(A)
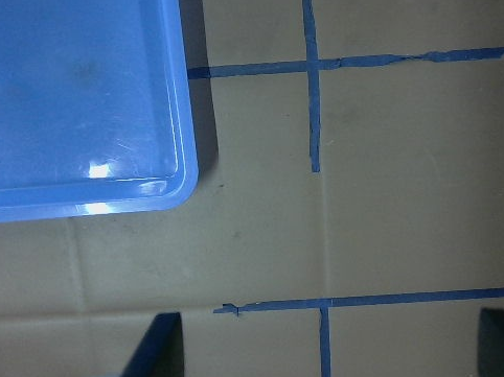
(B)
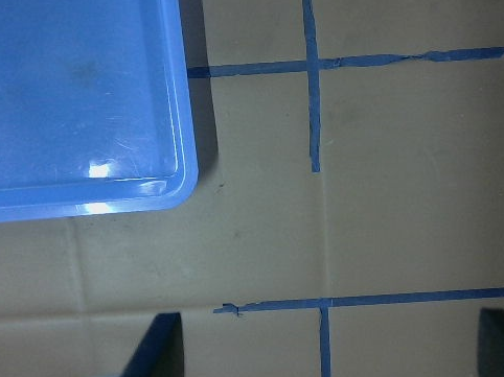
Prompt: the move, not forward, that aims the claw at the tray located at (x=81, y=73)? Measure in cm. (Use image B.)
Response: left: 20.9, up: 9.8

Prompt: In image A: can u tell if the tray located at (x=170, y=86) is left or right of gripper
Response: left

